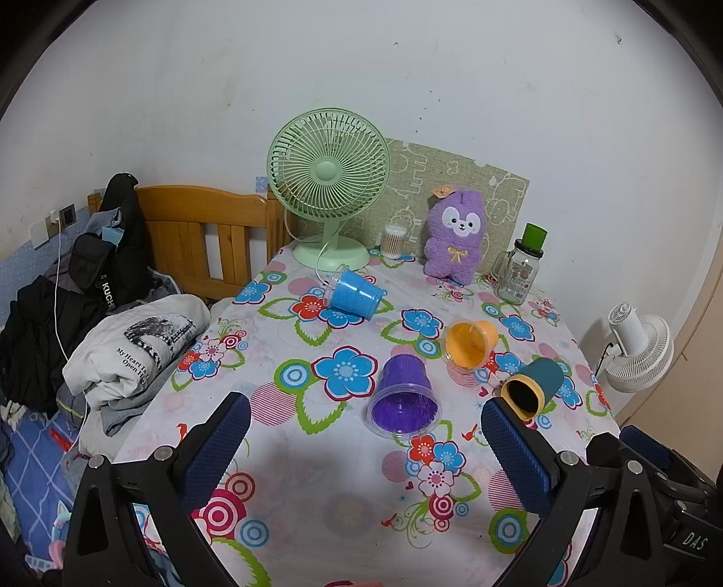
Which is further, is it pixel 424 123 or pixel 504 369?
pixel 424 123

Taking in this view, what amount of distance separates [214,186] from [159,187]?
0.700ft

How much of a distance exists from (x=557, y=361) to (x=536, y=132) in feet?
1.770

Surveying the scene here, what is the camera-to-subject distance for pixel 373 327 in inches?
17.51

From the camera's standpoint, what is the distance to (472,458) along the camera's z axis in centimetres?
27.2

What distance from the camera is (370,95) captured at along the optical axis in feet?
1.620

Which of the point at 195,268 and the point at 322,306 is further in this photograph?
the point at 195,268

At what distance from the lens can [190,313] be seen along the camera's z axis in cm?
57.5

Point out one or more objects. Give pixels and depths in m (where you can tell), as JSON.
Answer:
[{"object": "flowered tablecloth", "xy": [316, 473], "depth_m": 0.241}, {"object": "green cap", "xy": [534, 237], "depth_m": 0.501}, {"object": "purple plush toy", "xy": [456, 237], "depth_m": 0.571}, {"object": "purple cup", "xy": [404, 397]}, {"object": "green fan", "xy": [328, 181], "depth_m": 0.427}, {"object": "cotton swab jar", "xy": [394, 242], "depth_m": 0.650}]

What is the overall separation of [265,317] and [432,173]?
19.47 inches

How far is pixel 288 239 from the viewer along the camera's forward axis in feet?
2.260

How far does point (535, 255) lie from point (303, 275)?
49.8 cm

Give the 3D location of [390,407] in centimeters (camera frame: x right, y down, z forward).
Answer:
(3.0, 10.6, 30.4)

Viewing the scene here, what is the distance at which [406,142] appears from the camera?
21.73 inches

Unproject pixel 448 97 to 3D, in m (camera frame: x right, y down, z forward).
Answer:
(0.192, -0.498, 0.471)

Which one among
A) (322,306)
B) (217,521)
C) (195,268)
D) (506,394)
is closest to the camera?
(217,521)

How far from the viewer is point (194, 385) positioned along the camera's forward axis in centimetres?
29.3

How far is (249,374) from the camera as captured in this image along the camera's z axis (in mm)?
328
